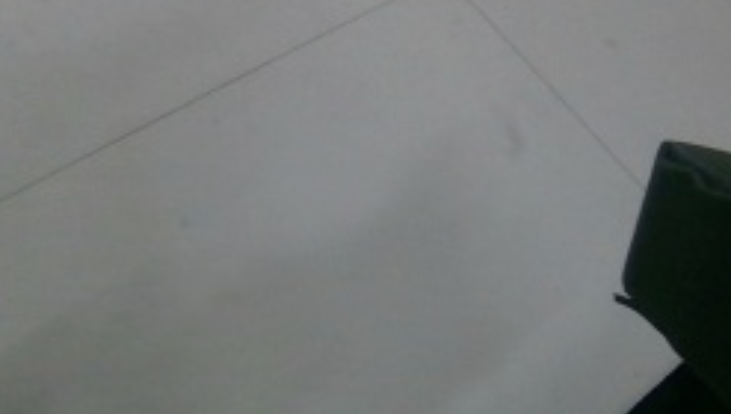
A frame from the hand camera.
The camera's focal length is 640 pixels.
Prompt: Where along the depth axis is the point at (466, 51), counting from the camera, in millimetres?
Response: 167 mm

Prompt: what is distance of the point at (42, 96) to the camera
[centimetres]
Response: 13.0 cm

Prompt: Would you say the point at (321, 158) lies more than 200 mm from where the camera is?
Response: nope

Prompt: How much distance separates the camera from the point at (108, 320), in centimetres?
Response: 11.5 cm

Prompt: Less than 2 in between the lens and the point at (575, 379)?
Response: nope

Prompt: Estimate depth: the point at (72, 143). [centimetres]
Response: 12.7 cm

